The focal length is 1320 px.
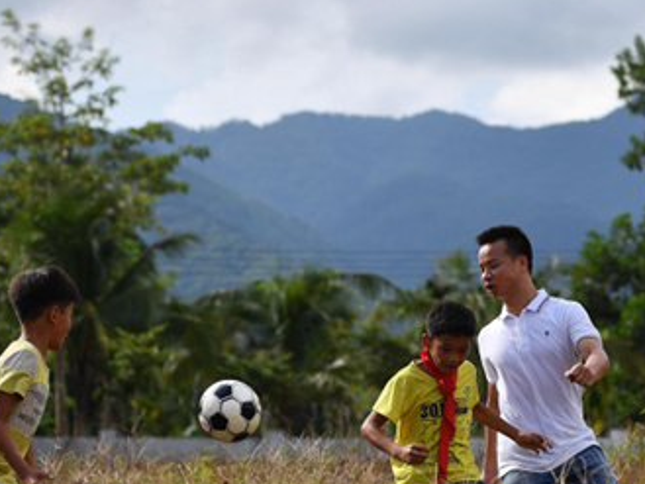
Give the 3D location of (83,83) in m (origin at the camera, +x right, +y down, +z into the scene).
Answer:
(-6.50, -4.35, 37.37)

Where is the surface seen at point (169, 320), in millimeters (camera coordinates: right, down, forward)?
(-3608, 1880, 32020)

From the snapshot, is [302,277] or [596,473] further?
[302,277]

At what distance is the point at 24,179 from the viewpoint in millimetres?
36415

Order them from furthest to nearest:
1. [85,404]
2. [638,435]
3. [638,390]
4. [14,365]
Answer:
[638,390], [85,404], [638,435], [14,365]

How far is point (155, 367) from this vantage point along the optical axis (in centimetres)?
3577

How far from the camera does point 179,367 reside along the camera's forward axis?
3228 cm

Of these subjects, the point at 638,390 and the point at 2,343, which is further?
the point at 638,390

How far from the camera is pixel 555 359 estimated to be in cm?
616

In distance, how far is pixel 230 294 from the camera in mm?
39332

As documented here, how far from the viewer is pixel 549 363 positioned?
615 centimetres

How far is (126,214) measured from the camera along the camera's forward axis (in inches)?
1367

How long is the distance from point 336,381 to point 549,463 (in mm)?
31398

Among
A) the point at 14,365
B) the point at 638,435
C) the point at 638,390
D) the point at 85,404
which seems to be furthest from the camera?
the point at 638,390

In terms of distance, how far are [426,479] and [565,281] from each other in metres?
44.2

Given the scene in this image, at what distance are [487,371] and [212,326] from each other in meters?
25.3

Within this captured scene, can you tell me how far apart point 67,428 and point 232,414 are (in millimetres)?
25437

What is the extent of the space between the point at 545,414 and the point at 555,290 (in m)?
37.1

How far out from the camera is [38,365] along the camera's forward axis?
570 centimetres

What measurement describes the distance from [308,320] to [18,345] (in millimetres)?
34567

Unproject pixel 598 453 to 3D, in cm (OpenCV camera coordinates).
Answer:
(127, 97, 594)

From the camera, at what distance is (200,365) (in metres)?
31.5

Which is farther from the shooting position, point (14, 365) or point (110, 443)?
point (110, 443)
